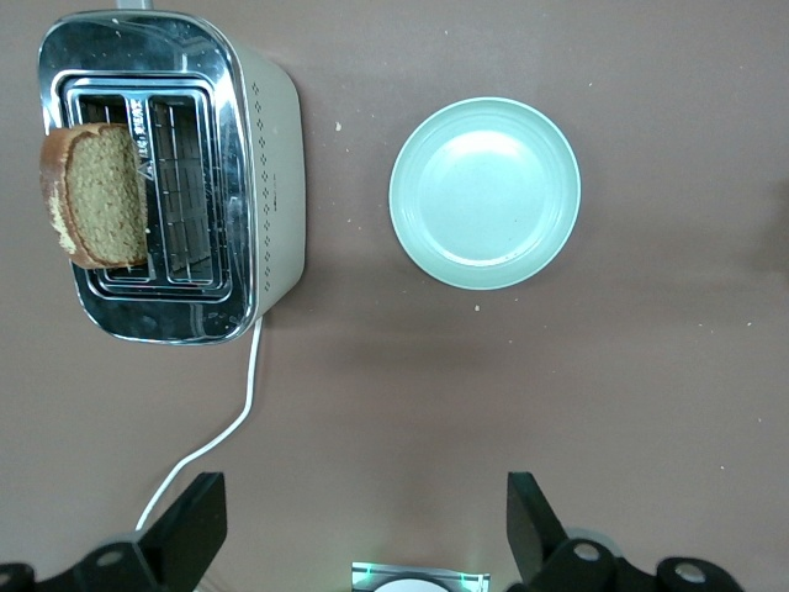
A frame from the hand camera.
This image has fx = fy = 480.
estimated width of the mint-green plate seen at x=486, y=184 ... 19.7 centimeters
